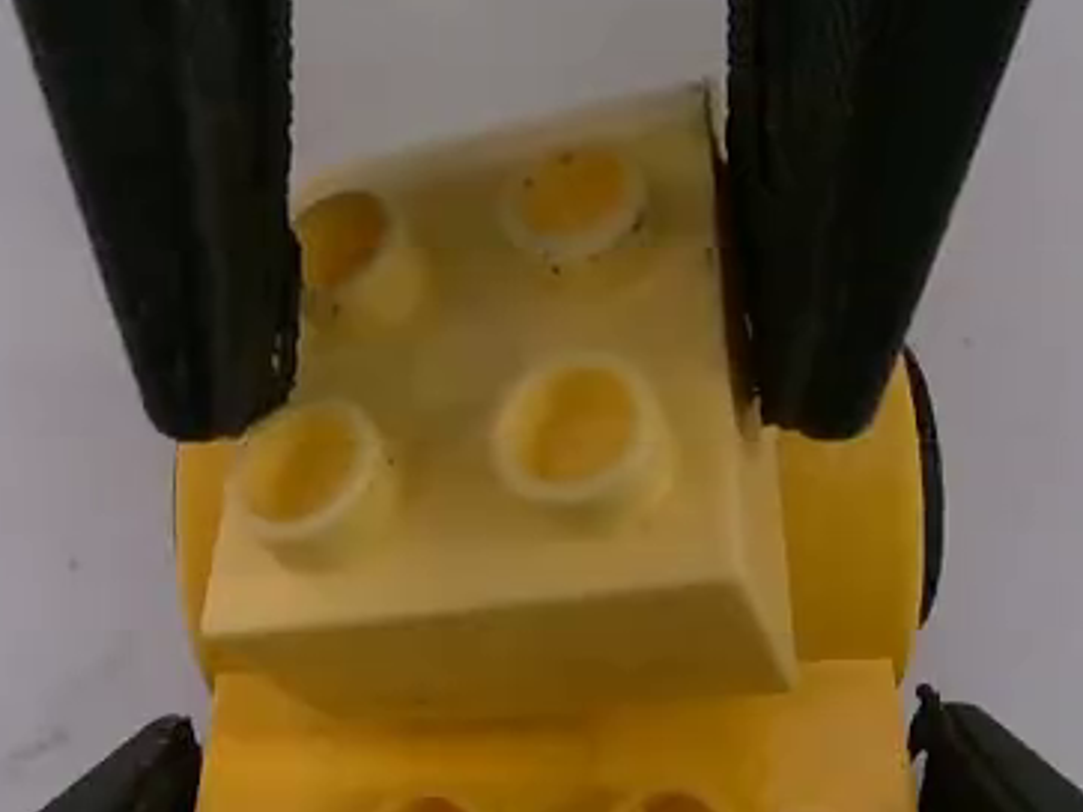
**Camera-to-pale yellow block range? Use a full sentence.**
The pale yellow block appears at a camera distance of 6.8cm.

**The pale yellow block less wide than 5cm? Yes or no?**
Yes.

